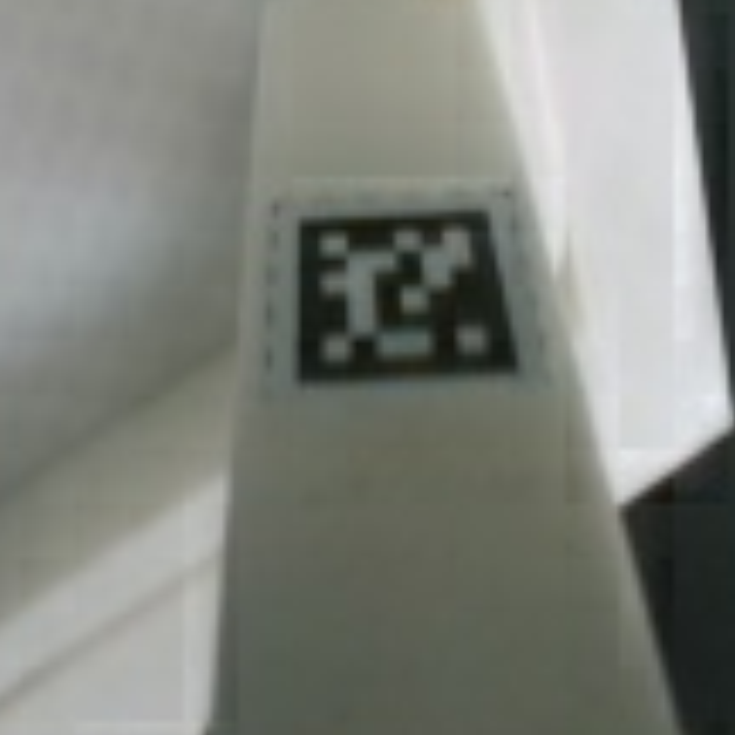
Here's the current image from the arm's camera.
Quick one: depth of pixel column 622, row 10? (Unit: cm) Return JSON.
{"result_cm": 15.4}
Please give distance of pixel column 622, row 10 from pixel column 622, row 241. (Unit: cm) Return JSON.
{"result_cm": 2.0}
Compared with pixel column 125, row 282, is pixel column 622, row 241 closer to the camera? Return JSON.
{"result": true}
